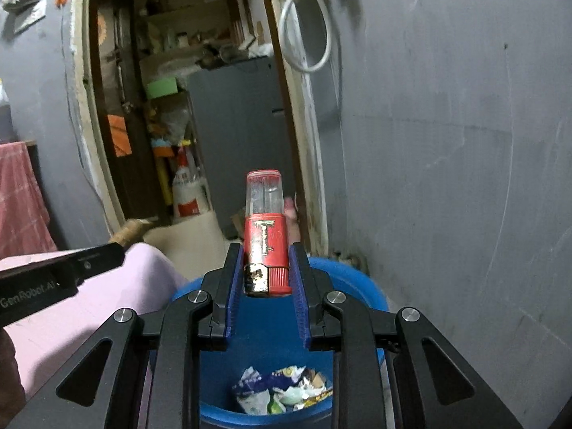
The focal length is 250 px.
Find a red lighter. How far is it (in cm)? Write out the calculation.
Pixel: (266, 228)
Opposite edges: (245, 233), (286, 232)
Size in the image = sqrt((286 - 245)^2 + (233 - 232)^2) = 41 px
Physical size: about 2.2 cm
Depth = focal length * physical size / size in the image = 250 * 2.2 / 41 = 13.4 cm
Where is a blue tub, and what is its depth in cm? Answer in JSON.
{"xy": [266, 342], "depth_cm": 37.7}
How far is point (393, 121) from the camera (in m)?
0.54
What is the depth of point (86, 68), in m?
0.60
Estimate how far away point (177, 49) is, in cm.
170.5
